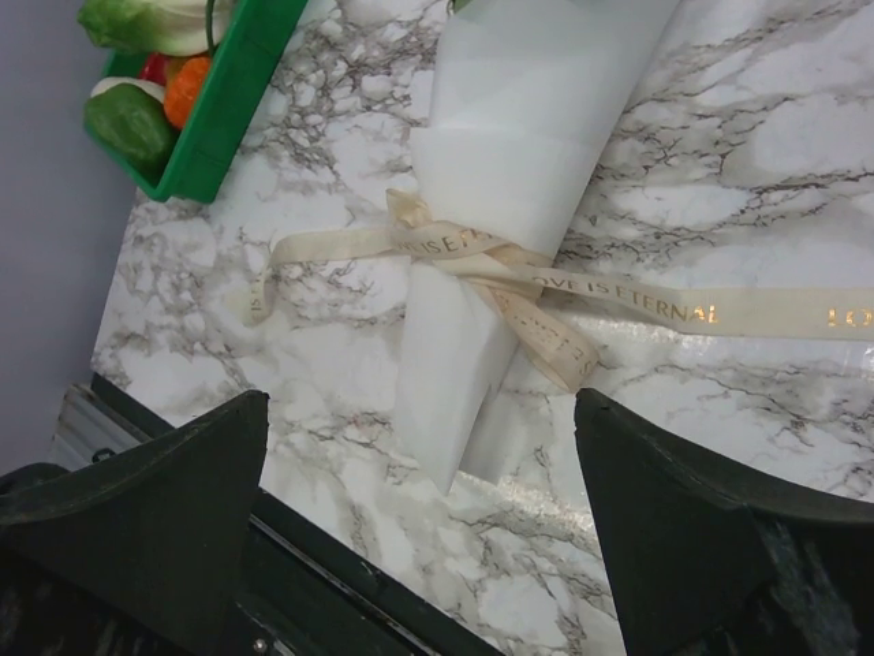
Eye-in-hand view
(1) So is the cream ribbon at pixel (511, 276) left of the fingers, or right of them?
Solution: right
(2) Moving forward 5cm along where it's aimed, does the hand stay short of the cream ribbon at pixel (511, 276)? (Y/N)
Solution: Y
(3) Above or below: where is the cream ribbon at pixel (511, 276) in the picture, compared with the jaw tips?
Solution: above
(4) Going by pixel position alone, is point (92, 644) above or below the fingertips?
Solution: below
